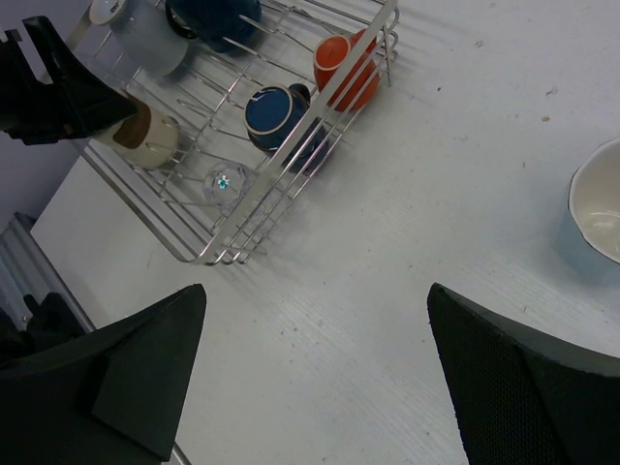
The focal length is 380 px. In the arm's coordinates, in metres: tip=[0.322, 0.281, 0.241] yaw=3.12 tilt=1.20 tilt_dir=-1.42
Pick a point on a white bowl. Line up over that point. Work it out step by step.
White bowl: pixel (595, 183)
Spot straight below the gripper: (417, 323)
Gap right in the image ≈ 0.131 m
Gap up in the image ≈ 0.076 m
Image right, in the arm's axes = (cos(yaw), sin(yaw)) = (cos(3.12), sin(3.12)) = (-1.000, 0.022)
Image up, in the arm's axes = (-sin(yaw), cos(yaw)) = (-0.022, -1.000)
Move = gap right × image right + gap up × image up = 0.131 × (-1.000, 0.022) + 0.076 × (-0.022, -1.000) = (-0.133, -0.073) m
Target = tip + move = (0.322, 0.281) + (-0.133, -0.073) = (0.189, 0.208) m
Distance to move = √((-0.133)² + (-0.073)²) = 0.152 m
Lined up before the move (within 0.02 m)? 0.152 ≥ 0.02, so no
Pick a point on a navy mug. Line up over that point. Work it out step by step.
Navy mug: pixel (211, 19)
Spot straight below the gripper: (417, 323)
Gap right in the image ≈ -0.198 m
Gap up in the image ≈ 0.347 m
Image right, in the arm's axes = (cos(yaw), sin(yaw)) = (cos(3.12), sin(3.12)) = (-1.000, 0.022)
Image up, in the arm's axes = (-sin(yaw), cos(yaw)) = (-0.022, -1.000)
Move = gap right × image right + gap up × image up = -0.198 × (-1.000, 0.022) + 0.347 × (-0.022, -1.000) = (0.190, -0.351) m
Target = tip + move = (0.322, 0.281) + (0.190, -0.351) = (0.512, -0.070) m
Distance to move = √(0.190² + (-0.351)²) = 0.399 m
Lined up before the move (within 0.02 m)? 0.399 ≥ 0.02, so no
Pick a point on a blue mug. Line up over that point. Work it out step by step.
Blue mug: pixel (274, 110)
Spot straight below the gripper: (417, 323)
Gap right in the image ≈ -0.092 m
Gap up in the image ≈ 0.177 m
Image right, in the arm's axes = (cos(yaw), sin(yaw)) = (cos(3.12), sin(3.12)) = (-1.000, 0.022)
Image up, in the arm's axes = (-sin(yaw), cos(yaw)) = (-0.022, -1.000)
Move = gap right × image right + gap up × image up = -0.092 × (-1.000, 0.022) + 0.177 × (-0.022, -1.000) = (0.088, -0.179) m
Target = tip + move = (0.322, 0.281) + (0.088, -0.179) = (0.410, 0.102) m
Distance to move = √(0.088² + (-0.179)²) = 0.199 m
Lined up before the move (within 0.02 m)? 0.199 ≥ 0.02, so no
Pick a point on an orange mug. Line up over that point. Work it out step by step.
Orange mug: pixel (332, 50)
Spot straight below the gripper: (417, 323)
Gap right in the image ≈ -0.045 m
Gap up in the image ≈ 0.244 m
Image right, in the arm's axes = (cos(yaw), sin(yaw)) = (cos(3.12), sin(3.12)) = (-1.000, 0.022)
Image up, in the arm's axes = (-sin(yaw), cos(yaw)) = (-0.022, -1.000)
Move = gap right × image right + gap up × image up = -0.045 × (-1.000, 0.022) + 0.244 × (-0.022, -1.000) = (0.040, -0.245) m
Target = tip + move = (0.322, 0.281) + (0.040, -0.245) = (0.362, 0.036) m
Distance to move = √(0.040² + (-0.245)²) = 0.248 m
Lined up before the move (within 0.02 m)? 0.248 ≥ 0.02, so no
